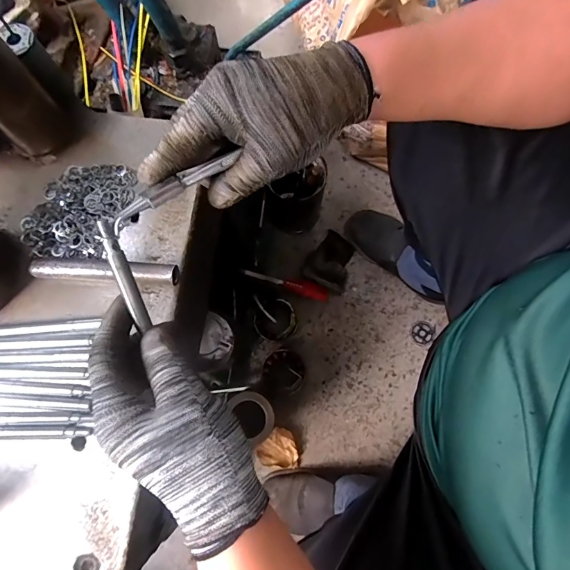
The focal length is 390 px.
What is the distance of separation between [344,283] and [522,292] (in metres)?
0.484

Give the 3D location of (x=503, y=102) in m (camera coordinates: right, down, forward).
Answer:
(0.184, -0.153, 0.326)

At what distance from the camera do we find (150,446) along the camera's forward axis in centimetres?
22.8

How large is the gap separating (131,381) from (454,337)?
31.6cm

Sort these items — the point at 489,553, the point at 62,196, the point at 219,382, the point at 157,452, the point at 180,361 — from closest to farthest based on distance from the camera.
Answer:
the point at 157,452 < the point at 180,361 < the point at 489,553 < the point at 62,196 < the point at 219,382

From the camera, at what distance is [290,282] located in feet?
2.678

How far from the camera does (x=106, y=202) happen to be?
401 millimetres

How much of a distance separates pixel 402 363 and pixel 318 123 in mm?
642

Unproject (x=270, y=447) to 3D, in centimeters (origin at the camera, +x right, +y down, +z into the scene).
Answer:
(-2.9, 31.5, 75.1)

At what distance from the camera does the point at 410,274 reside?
0.754 m

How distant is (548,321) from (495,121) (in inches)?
7.03

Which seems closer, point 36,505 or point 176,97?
point 36,505

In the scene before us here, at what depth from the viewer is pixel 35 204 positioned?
41.2 centimetres

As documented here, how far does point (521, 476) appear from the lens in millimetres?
288

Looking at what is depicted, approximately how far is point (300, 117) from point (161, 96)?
0.372 m

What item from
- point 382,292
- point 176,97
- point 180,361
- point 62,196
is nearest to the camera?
point 180,361

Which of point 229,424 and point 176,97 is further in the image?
point 176,97

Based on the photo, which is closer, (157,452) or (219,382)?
(157,452)

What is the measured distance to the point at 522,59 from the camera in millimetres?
293

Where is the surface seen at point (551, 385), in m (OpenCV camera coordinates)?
(0.199, 0.075, 0.290)

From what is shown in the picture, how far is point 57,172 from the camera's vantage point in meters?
0.420

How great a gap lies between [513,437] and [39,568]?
0.404 metres

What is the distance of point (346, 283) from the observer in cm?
84.2
